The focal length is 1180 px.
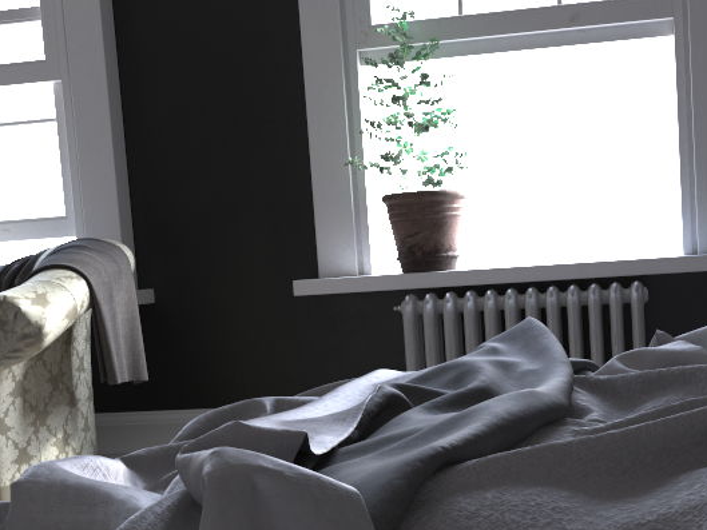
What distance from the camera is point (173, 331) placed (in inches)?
224

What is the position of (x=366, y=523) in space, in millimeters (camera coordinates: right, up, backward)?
(14, -279, -1260)

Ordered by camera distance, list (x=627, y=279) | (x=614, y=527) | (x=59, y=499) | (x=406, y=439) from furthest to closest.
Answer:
(x=627, y=279) → (x=406, y=439) → (x=59, y=499) → (x=614, y=527)

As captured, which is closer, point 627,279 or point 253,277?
point 627,279

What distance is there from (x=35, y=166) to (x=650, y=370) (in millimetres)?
4242

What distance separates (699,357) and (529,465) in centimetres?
99

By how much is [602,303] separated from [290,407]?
275 centimetres

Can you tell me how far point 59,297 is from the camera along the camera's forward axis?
13.6 feet

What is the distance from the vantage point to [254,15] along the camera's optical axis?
556 cm

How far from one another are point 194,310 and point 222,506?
450cm

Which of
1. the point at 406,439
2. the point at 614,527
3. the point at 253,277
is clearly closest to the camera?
the point at 614,527

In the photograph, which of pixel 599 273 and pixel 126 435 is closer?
pixel 599 273

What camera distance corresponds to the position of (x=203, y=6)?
5.62 metres

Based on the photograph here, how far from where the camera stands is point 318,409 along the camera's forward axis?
7.26 feet

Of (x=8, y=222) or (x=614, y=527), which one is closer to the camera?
(x=614, y=527)

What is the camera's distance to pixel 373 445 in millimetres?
1714

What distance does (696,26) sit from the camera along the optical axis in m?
4.94

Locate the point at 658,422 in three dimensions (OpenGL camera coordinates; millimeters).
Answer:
(414, -213, -1579)

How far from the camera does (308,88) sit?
5359 millimetres

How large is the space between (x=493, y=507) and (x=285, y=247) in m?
4.23

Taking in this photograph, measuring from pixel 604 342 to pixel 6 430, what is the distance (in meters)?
2.55

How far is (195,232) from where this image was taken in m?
5.65

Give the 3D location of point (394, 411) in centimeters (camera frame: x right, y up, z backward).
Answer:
(7, -25, -204)
